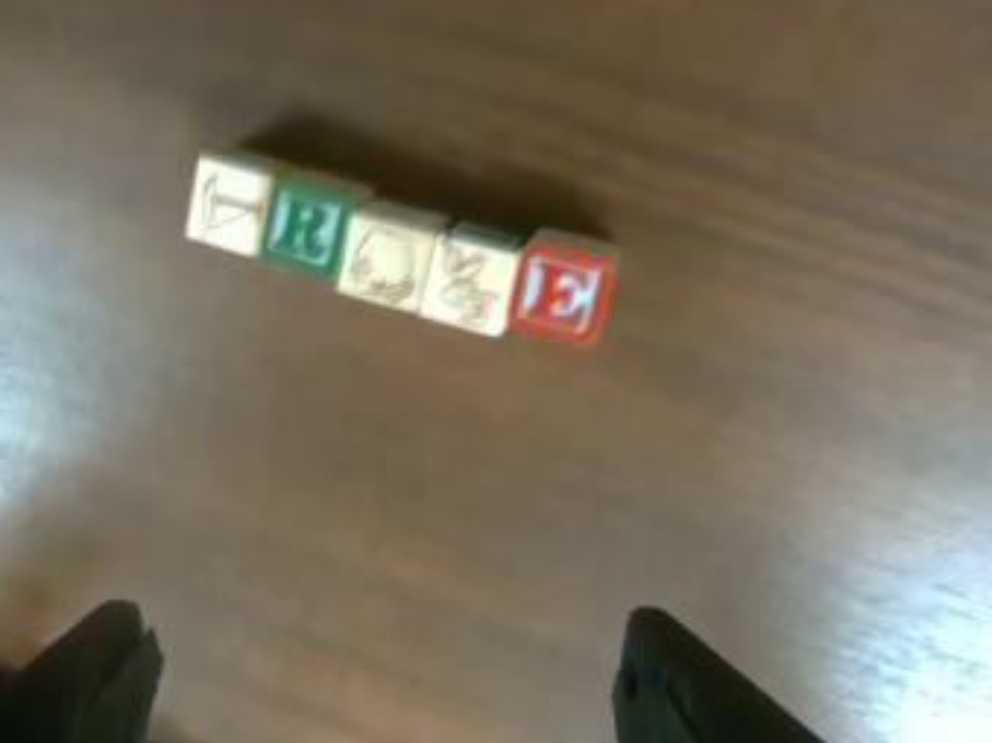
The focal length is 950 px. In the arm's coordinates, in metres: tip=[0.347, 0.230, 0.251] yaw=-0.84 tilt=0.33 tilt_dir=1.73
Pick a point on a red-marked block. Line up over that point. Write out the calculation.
Red-marked block: at (572, 264)
Spot straight below the gripper: (580, 233)
Offset right in the picture ≈ -0.001 m
Offset up in the picture ≈ -0.007 m
Picture right, in the arm's axes = (cos(yaw), sin(yaw)) = (cos(-0.84), sin(-0.84)) = (0.667, -0.745)
Picture up, in the arm's axes = (-sin(yaw), cos(yaw)) = (0.745, 0.667)
Move = offset right × picture right + offset up × picture up = -0.001 × (0.667, -0.745) + (-0.007) × (0.745, 0.667) = (-0.006, -0.004) m
Target = tip + move = (0.347, 0.230) + (-0.006, -0.004) = (0.341, 0.226) m
Distance to move = √((-0.006)² + (-0.004)²) = 0.007 m
Lined up before the move (within 0.02 m)? 0.007 < 0.02, so yes
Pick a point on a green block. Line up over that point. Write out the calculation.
Green block: at (311, 206)
Spot straight below the gripper: (580, 233)
Offset right in the picture ≈ -0.091 m
Offset up in the picture ≈ 0.008 m
Picture right, in the arm's axes = (cos(yaw), sin(yaw)) = (cos(-0.84), sin(-0.84)) = (0.667, -0.745)
Picture up, in the arm's axes = (-sin(yaw), cos(yaw)) = (0.745, 0.667)
Move = offset right × picture right + offset up × picture up = -0.091 × (0.667, -0.745) + 0.008 × (0.745, 0.667) = (-0.055, 0.073) m
Target = tip + move = (0.347, 0.230) + (-0.055, 0.073) = (0.292, 0.303) m
Distance to move = √((-0.055)² + 0.073²) = 0.091 m
Lined up before the move (within 0.02 m)? 0.091 ≥ 0.02, so no
